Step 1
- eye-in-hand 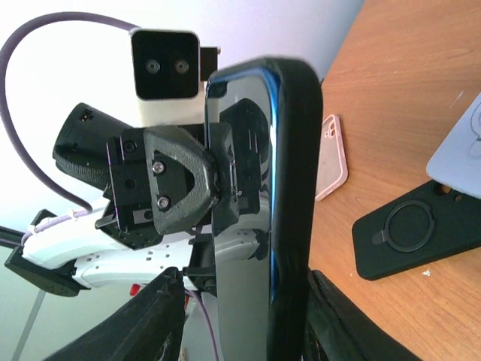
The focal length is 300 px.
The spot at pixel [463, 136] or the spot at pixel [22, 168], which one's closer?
The spot at pixel [463, 136] is closest.
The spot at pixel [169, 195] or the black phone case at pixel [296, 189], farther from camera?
My answer is the spot at pixel [169, 195].
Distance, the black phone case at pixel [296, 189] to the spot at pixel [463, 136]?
It comes to 27.5 centimetres.
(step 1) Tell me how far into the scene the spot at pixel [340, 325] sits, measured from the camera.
Looks like 6.2 centimetres.
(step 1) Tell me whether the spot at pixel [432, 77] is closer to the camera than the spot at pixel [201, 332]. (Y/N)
Y
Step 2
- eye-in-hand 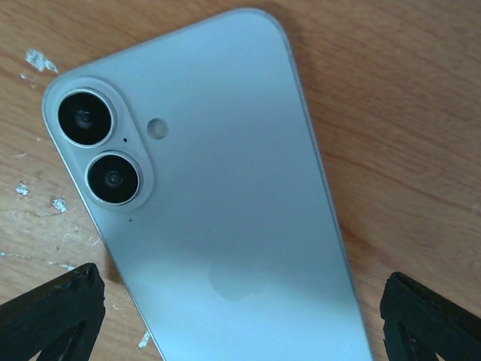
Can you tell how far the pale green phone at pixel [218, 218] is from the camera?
I'd estimate 8.8 centimetres.
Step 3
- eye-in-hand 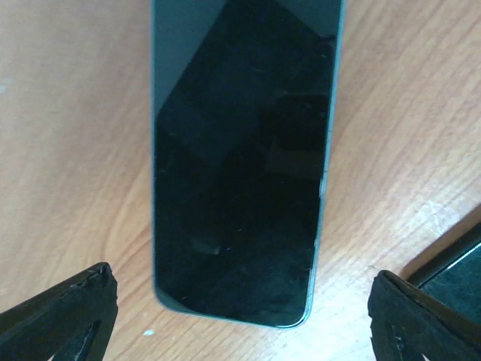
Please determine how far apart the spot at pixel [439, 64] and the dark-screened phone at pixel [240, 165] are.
approx 8.4 centimetres
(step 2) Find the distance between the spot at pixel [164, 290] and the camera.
The spot at pixel [164, 290] sits about 9.6 centimetres away.
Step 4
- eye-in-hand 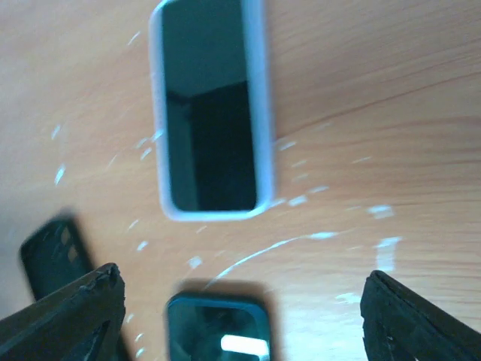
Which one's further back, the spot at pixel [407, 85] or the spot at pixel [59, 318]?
The spot at pixel [407, 85] is more distant.
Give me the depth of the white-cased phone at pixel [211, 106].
Maybe 18.5 centimetres.
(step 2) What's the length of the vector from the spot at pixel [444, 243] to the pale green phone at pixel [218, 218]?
Somewhere around 7.9 centimetres.
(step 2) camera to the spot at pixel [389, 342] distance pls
Close to 9.0 centimetres.
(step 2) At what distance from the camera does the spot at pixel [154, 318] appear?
About 9.9 centimetres from the camera.
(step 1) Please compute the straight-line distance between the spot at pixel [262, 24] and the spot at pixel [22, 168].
About 61.0 centimetres.
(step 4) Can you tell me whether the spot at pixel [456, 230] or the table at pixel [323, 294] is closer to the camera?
Pretty sure it's the spot at pixel [456, 230].
